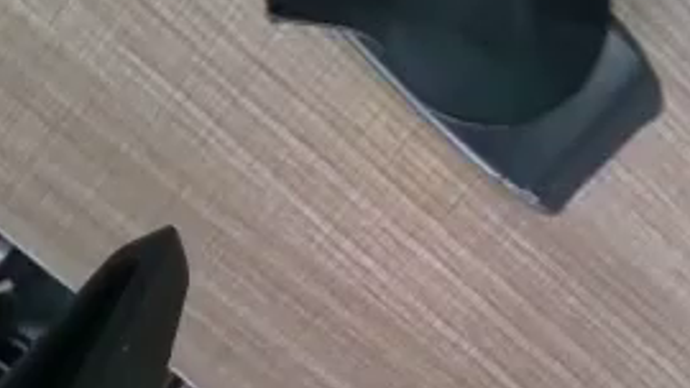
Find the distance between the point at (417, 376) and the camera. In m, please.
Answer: 0.261 metres
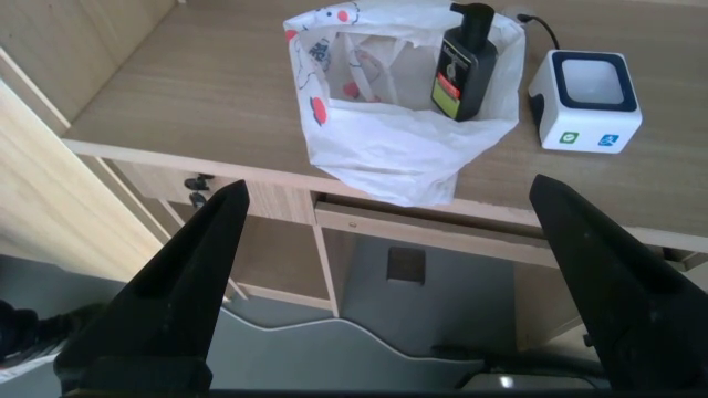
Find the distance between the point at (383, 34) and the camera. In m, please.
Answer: 0.500 metres
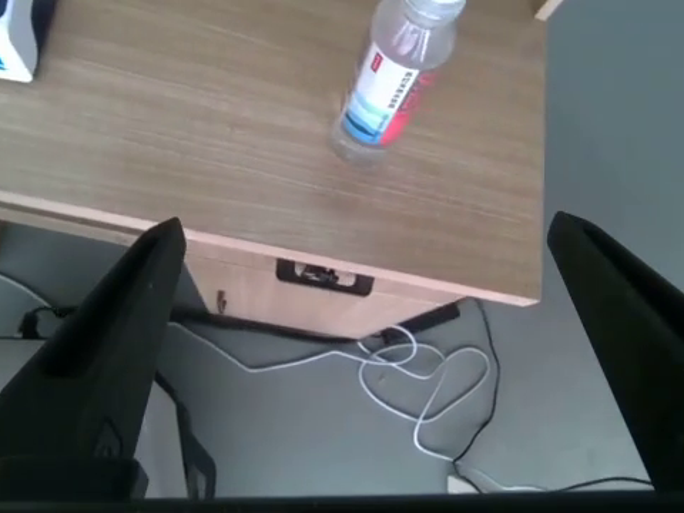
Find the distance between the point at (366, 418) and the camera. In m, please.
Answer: 1.140 metres
